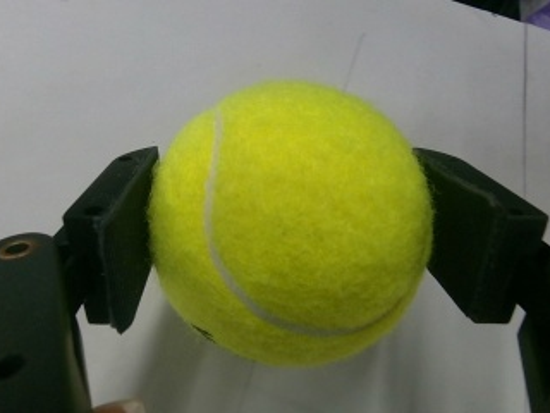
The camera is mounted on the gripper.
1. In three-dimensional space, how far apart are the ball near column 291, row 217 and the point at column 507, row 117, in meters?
approximately 0.191 m
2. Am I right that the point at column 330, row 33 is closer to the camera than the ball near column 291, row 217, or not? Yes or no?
no
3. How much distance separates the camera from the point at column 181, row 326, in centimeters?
approximately 12.3 cm
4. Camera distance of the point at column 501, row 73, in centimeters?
approximately 21.9 cm
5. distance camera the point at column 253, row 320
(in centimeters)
approximately 6.5 cm
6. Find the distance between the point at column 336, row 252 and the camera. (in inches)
approximately 2.4 in
